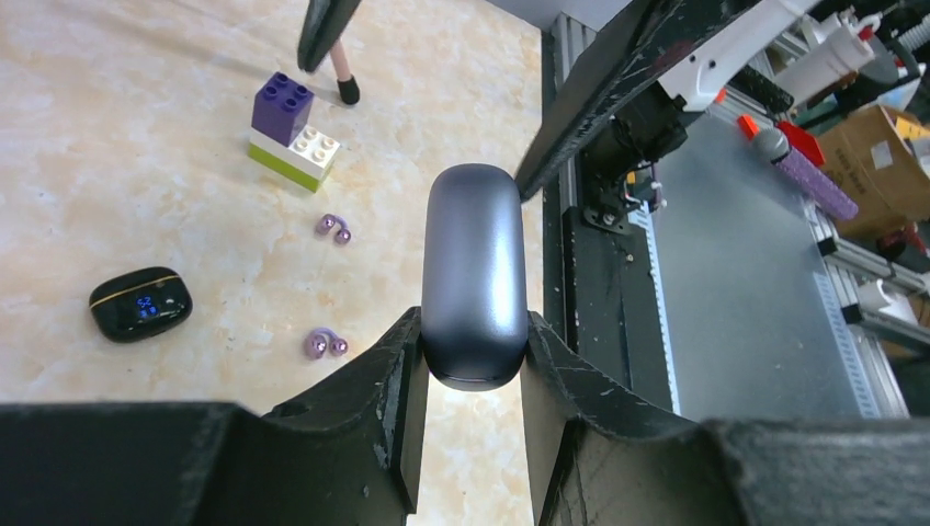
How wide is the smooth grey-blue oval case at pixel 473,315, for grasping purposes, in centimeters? Approximately 2.6 centimeters.
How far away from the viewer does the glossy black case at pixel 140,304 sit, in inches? Approximately 11.9 inches.
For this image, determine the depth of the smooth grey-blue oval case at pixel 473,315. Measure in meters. Approximately 0.111 meters.
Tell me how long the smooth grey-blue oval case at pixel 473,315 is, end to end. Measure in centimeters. Approximately 6.0 centimeters.
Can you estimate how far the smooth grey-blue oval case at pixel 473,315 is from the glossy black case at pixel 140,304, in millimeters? Approximately 286 millimeters.
